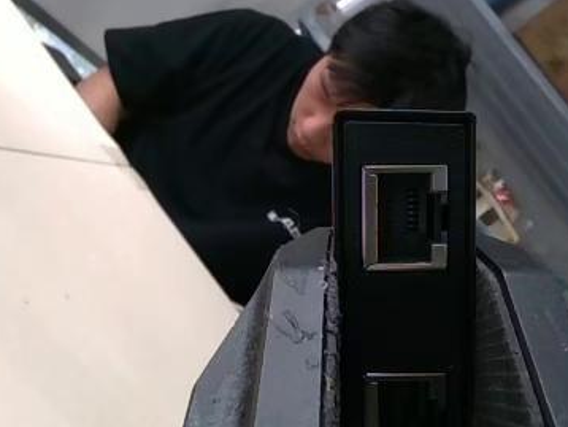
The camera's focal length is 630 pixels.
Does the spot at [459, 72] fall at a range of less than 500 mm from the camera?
No
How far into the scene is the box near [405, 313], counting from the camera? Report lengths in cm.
8.2
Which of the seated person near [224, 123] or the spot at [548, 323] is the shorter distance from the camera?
spot at [548, 323]
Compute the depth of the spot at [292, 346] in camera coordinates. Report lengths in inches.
2.7
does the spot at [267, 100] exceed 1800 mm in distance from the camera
No
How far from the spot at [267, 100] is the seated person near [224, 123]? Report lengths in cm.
6.7
